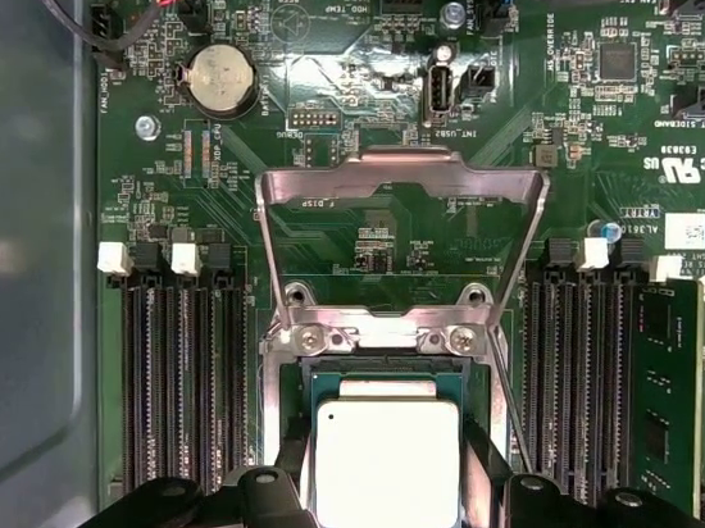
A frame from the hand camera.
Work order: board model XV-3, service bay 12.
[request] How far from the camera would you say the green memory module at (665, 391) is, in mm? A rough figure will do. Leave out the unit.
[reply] 138
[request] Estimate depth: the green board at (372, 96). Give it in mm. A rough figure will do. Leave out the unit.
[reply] 157
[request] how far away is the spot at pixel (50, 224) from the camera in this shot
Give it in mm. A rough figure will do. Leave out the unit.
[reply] 138
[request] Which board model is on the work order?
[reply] The board model is XV-3.
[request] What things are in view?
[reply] Circuit board, processor, metal frame, coin battery, memory slots, memory module, black gripper
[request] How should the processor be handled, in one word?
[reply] Gently
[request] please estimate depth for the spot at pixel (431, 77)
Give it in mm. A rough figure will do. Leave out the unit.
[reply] 147
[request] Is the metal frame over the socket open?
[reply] Yes, the metal frame is raised open.
